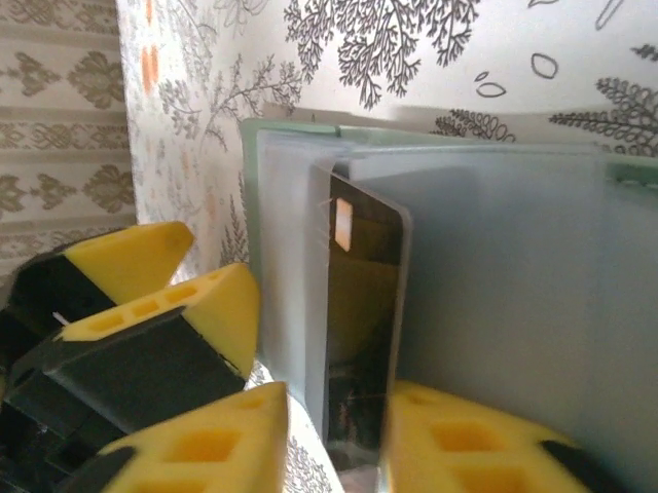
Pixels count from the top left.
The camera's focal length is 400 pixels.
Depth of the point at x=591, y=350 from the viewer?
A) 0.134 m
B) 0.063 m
B
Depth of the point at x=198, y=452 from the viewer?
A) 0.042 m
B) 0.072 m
B
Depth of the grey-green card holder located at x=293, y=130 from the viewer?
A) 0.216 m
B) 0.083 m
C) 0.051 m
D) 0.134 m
D
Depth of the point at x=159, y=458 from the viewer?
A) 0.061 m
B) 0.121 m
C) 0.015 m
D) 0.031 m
A
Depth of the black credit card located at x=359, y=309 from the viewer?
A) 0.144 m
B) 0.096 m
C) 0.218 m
B
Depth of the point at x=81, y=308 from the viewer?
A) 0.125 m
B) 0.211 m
B
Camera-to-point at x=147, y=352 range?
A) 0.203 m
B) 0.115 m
B
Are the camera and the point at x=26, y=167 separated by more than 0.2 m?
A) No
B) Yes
B
